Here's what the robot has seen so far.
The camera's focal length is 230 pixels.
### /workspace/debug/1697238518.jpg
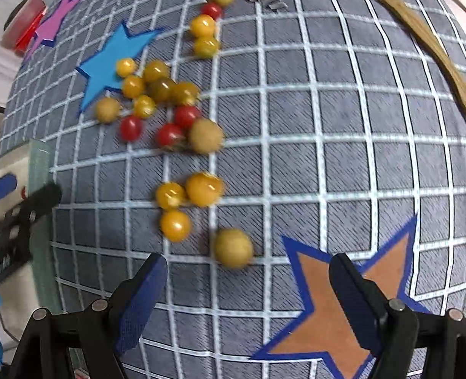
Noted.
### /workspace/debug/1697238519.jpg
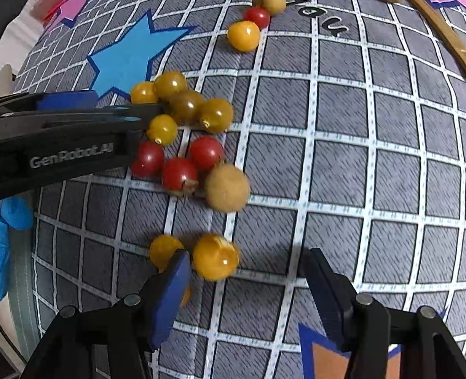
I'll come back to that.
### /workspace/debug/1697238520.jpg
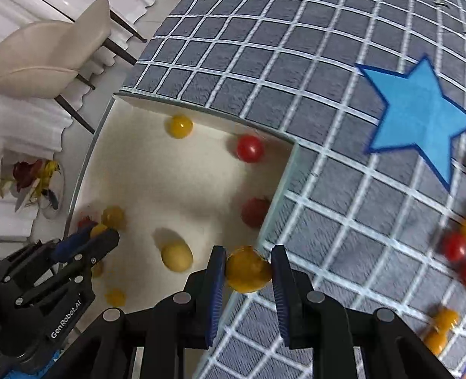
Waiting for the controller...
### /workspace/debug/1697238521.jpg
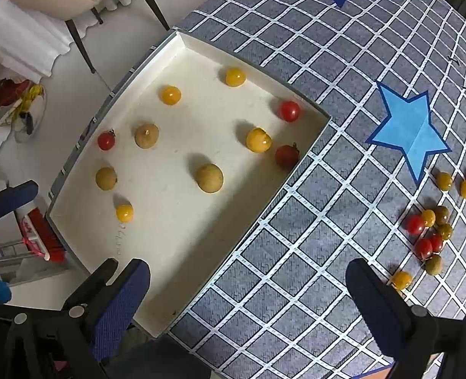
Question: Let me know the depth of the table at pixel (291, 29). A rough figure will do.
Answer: 25 cm

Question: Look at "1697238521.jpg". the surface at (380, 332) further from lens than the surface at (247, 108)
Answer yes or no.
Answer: No

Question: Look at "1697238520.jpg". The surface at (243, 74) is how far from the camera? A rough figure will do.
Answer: 21 cm

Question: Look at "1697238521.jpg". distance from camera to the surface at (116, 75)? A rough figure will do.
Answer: 92 cm

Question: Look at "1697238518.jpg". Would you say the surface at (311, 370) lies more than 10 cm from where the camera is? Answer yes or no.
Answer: Yes

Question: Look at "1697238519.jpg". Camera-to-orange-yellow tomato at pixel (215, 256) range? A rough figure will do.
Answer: 11 cm

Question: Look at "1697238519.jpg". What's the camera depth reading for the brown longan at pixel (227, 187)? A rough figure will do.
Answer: 12 cm

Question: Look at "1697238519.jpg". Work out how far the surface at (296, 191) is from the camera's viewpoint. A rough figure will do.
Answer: 13 cm

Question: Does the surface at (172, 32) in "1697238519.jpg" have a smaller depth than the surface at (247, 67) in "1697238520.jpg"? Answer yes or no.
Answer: Yes

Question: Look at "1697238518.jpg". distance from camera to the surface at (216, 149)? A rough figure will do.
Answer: 16 cm

